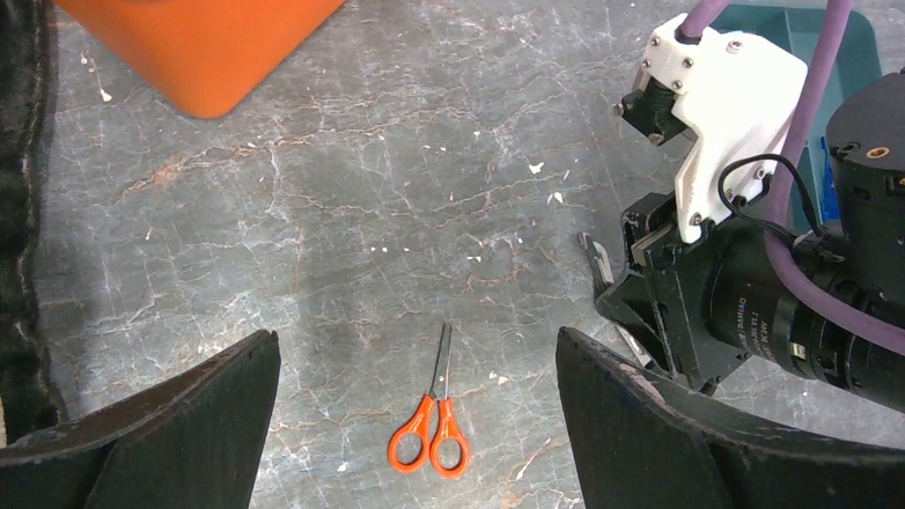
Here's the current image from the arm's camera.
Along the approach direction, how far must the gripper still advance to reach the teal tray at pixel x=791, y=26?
about 12.4 inches
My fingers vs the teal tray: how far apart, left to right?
right: 11.5 inches
